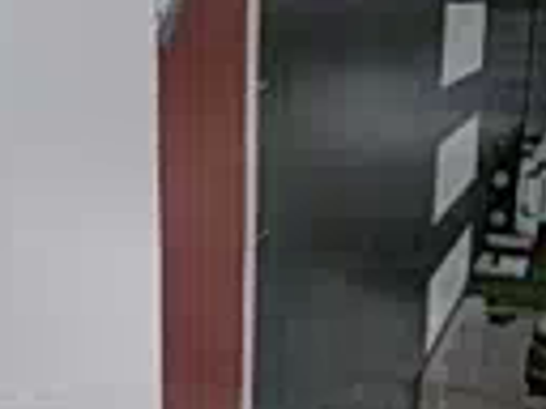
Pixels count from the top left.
<question>what is distance of the spot at pixel (206,61) to the camera</question>
<answer>280 cm</answer>
<question>The spot at pixel (458,355) is further than the spot at pixel (198,236) by how much?</question>
<answer>497 cm</answer>
<question>Depth to the spot at pixel (223,236), please.</question>
<answer>307 cm</answer>
<question>So how far away from us is the spot at pixel (262,389) in this picture?</question>
<answer>354 cm</answer>
<question>Quick one: the spot at pixel (437,83) or the spot at pixel (253,14), which is farther out from the camera?</question>
<answer>The spot at pixel (437,83)</answer>
